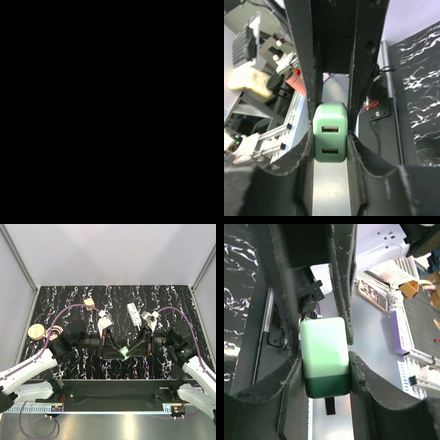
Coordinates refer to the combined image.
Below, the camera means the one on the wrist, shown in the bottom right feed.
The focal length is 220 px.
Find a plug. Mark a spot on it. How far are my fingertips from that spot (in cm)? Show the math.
Where the fingertips would meet: at (327, 356), depth ≈ 14.9 cm
Plug: at (325, 353), depth ≈ 12.1 cm
Ahead = object depth - fingertip depth = 12.1 - 14.9 = -2.8 cm
Right of the fingertips ≈ -0.1 cm
Down from the fingertips ≈ -0.5 cm
Total distance = sqrt(ahead^2 + right^2 + down^2) = sqrt((-2.8)^2 + (-0.1)^2 + (-0.5)^2) = 2.8 cm
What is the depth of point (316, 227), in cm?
14.9
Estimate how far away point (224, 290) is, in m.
0.480
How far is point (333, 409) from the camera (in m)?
0.129
